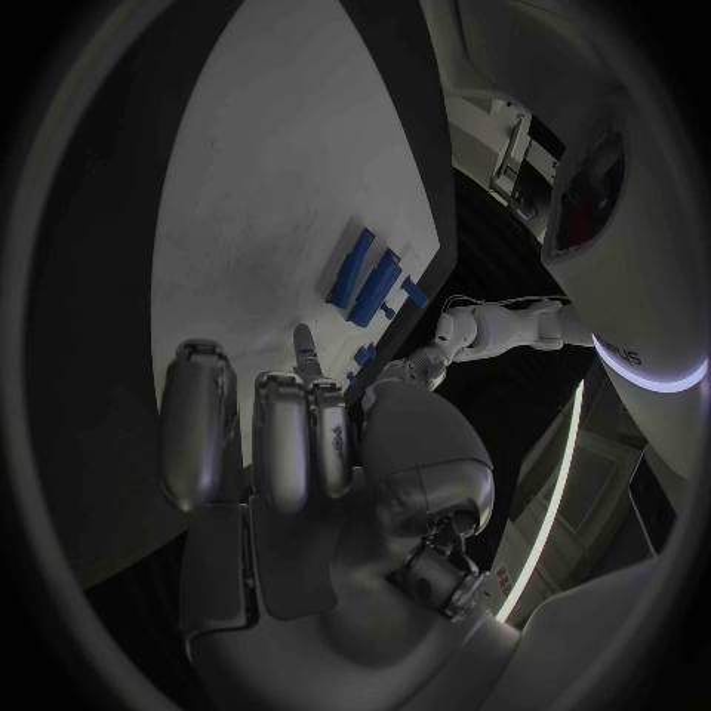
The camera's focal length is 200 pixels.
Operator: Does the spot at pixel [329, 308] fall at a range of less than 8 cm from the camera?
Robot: No
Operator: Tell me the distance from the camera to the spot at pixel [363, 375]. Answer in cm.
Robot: 52 cm
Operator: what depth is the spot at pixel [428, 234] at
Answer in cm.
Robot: 27 cm
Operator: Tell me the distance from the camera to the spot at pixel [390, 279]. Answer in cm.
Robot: 18 cm
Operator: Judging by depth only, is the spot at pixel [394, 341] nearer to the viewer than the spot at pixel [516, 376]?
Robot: Yes
